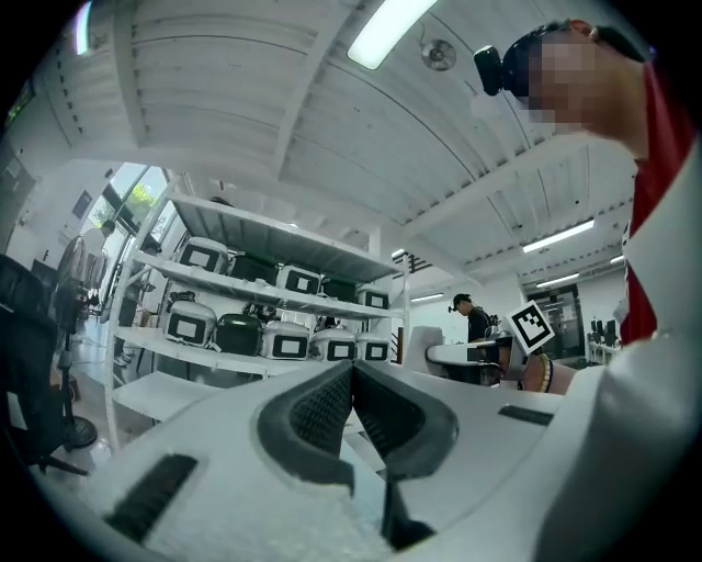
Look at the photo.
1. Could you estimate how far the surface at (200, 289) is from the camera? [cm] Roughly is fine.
The surface at (200, 289) sits about 112 cm away.
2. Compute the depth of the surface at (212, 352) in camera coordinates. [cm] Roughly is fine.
The depth is 72 cm.
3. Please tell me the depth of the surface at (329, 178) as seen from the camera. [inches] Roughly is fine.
About 72 in.
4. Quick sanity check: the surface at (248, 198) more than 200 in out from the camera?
no
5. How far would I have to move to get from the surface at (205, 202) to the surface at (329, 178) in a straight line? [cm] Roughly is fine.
Somewhere around 144 cm.
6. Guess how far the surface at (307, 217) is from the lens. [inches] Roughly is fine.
The surface at (307, 217) sits about 114 in away.
